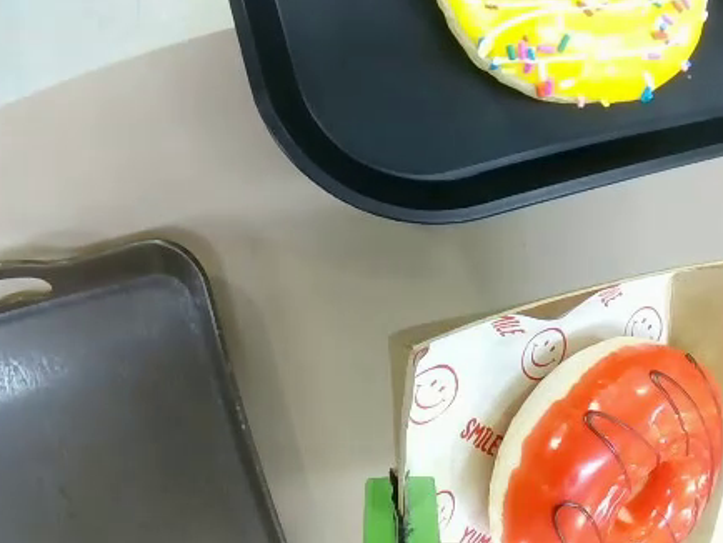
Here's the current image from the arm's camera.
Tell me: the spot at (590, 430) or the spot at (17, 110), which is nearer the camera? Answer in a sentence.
The spot at (590, 430) is nearer.
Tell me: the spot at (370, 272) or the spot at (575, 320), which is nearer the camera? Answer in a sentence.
The spot at (575, 320) is nearer.
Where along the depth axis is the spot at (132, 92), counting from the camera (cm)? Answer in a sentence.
It's 32.2 centimeters away.
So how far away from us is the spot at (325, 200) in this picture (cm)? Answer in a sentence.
It's 33.2 centimeters away.
